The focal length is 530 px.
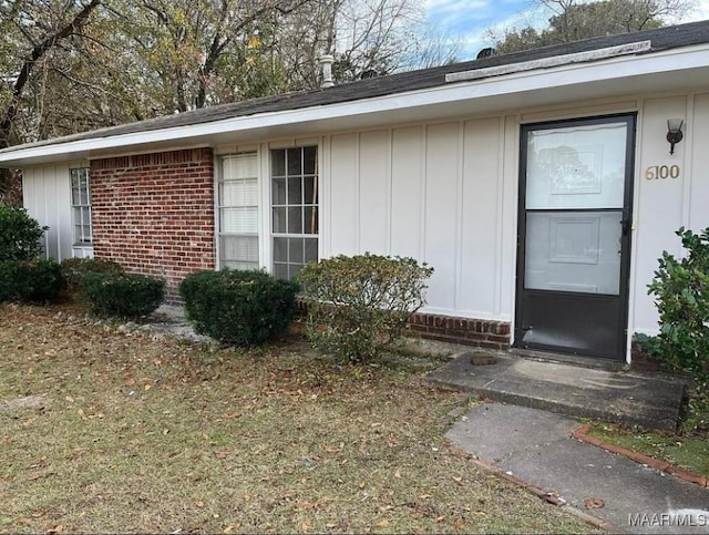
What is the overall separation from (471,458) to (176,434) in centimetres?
199

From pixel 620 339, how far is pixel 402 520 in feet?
10.3

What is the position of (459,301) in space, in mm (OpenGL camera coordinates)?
(1104, -362, -5574)

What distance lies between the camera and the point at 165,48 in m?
15.3

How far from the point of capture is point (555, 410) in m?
3.86

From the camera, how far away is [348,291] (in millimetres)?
4773

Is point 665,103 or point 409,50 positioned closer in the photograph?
point 665,103

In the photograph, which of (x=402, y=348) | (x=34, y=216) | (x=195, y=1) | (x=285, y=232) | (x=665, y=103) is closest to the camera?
(x=665, y=103)

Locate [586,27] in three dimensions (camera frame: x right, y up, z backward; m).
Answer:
(7.57, 7.84, -17.23)

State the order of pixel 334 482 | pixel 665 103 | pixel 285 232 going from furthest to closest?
pixel 285 232 > pixel 665 103 > pixel 334 482

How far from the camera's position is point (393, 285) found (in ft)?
16.0

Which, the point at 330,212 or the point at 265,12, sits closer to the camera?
the point at 330,212

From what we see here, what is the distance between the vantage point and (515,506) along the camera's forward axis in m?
2.65

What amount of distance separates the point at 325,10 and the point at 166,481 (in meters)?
17.2

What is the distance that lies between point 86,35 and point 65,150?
18.6 feet

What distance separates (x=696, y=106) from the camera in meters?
4.32

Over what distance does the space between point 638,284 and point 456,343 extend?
72.3 inches

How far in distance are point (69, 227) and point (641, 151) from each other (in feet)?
31.0

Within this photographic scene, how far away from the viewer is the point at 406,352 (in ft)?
18.4

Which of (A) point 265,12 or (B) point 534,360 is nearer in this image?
(B) point 534,360

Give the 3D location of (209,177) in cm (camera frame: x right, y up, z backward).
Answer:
(-206, 128, -752)

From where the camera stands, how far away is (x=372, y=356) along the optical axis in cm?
512

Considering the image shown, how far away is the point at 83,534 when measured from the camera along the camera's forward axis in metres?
2.50
